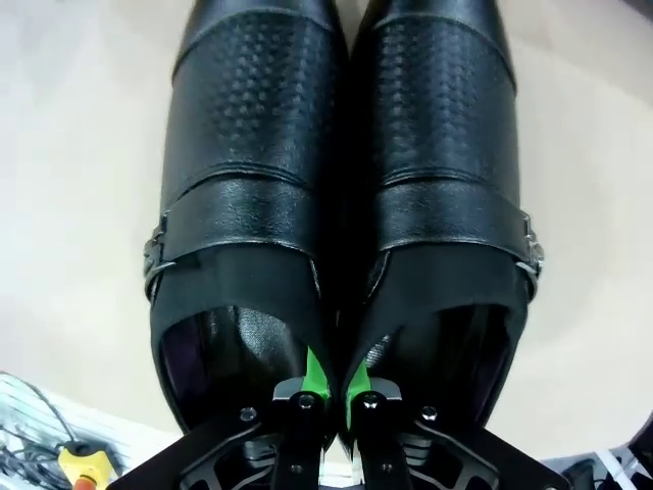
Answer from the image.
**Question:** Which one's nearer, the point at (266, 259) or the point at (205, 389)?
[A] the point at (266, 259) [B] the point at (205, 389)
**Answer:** A

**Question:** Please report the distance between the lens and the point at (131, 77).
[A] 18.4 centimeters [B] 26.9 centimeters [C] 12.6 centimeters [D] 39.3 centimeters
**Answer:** A

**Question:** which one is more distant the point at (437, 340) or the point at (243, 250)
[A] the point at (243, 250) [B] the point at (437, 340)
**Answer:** B

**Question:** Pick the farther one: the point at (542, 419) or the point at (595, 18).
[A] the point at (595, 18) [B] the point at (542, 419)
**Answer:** B

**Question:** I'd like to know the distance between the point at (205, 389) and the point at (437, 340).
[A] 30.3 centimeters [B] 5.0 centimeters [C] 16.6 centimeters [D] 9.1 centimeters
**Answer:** D

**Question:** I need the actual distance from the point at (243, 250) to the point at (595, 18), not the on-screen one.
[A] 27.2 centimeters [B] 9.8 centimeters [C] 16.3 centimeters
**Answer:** A

